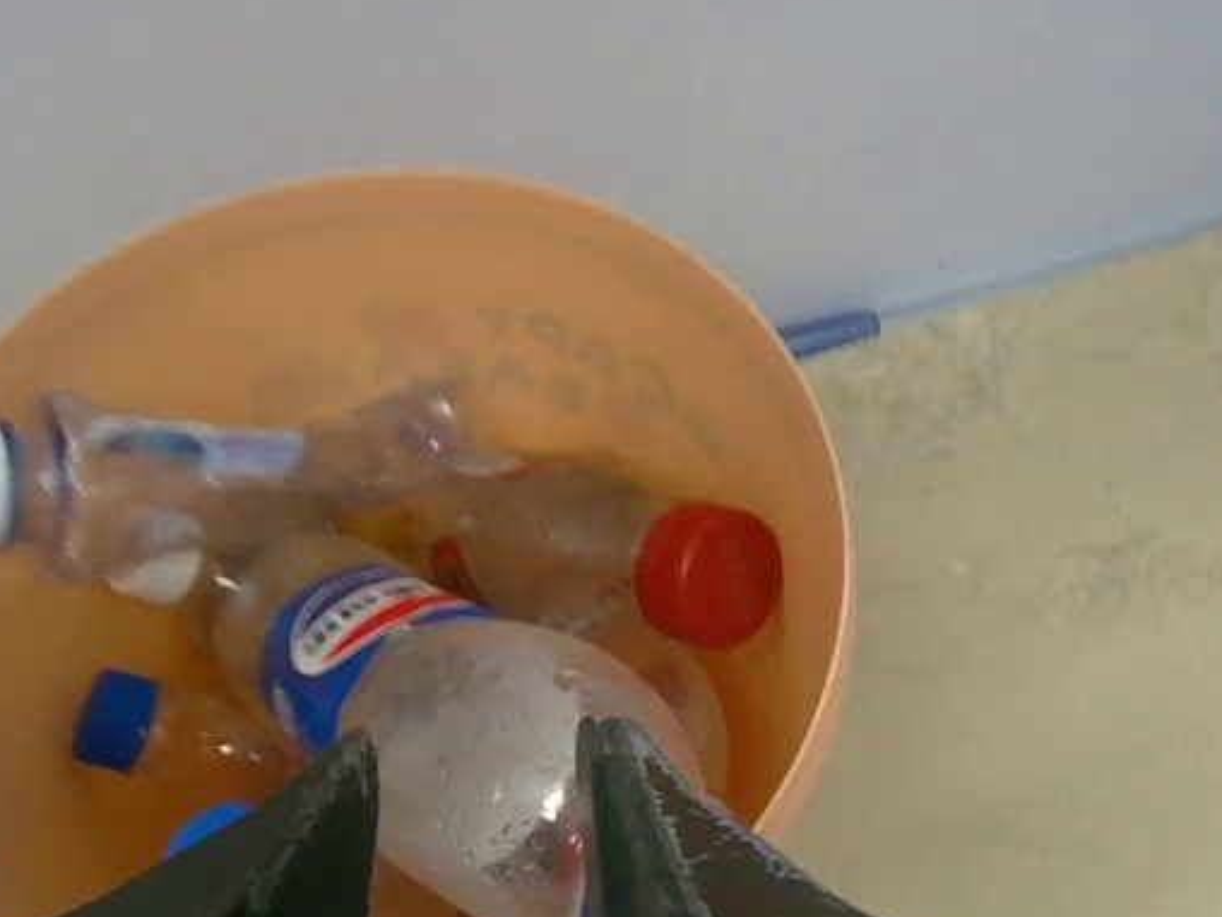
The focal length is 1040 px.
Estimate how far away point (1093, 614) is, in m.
0.475
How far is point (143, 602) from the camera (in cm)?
32.8
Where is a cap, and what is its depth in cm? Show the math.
Pixel: (708, 564)
Opposite edges: (709, 504), (709, 646)
Apparent size = 646 - 504 = 142 px
Actual size ≈ 3.7 cm
Distance = focal length · actual size / apparent size = 1040 · 3.7 / 142 = 27.1 cm
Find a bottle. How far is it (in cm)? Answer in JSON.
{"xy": [90, 484], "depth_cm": 25.2}
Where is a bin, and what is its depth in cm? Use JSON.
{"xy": [352, 282], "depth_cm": 32.1}
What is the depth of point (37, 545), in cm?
25.5
